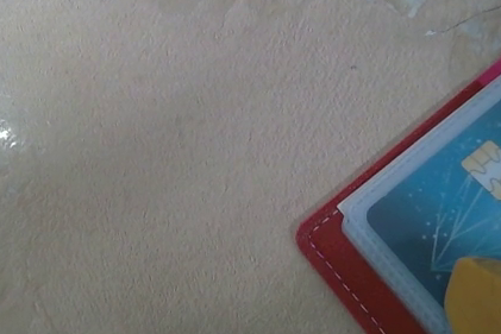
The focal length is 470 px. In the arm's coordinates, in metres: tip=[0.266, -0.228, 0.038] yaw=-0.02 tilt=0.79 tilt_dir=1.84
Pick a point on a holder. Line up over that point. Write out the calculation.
Holder: pixel (348, 276)
Going straight down, the gripper lands at: (239, 278)
Gap right in the picture ~ 0.027 m
Gap up in the picture ~ 0.002 m
Picture right, in the arm's axes = (cos(yaw), sin(yaw)) = (cos(-0.02), sin(-0.02)) = (1.000, -0.020)
Picture up, in the arm's axes = (-sin(yaw), cos(yaw)) = (0.020, 1.000)
Move = gap right * picture right + gap up * picture up = 0.027 * (1.000, -0.020) + 0.002 * (0.020, 1.000) = (0.027, 0.001) m
New position = tip + move = (0.266, -0.228) + (0.027, 0.001) = (0.293, -0.227) m
Distance to move = sqrt(0.027**2 + 0.001**2) = 0.027 m
Lined up to begin with (within 0.02 m)? 0.027 >= 0.02, so no
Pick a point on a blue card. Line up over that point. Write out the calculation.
Blue card: pixel (500, 177)
Going straight down, the gripper lands at: (239, 278)
Gap right in the picture ~ 0.060 m
Gap up in the picture ~ 0.021 m
Picture right, in the arm's axes = (cos(yaw), sin(yaw)) = (cos(-0.02), sin(-0.02)) = (1.000, -0.020)
Picture up, in the arm's axes = (-sin(yaw), cos(yaw)) = (0.020, 1.000)
Move = gap right * picture right + gap up * picture up = 0.060 * (1.000, -0.020) + 0.021 * (0.020, 1.000) = (0.060, 0.020) m
New position = tip + move = (0.266, -0.228) + (0.060, 0.020) = (0.326, -0.208) m
Distance to move = sqrt(0.060**2 + 0.020**2) = 0.063 m
Lined up to begin with (within 0.02 m)? 0.063 >= 0.02, so no
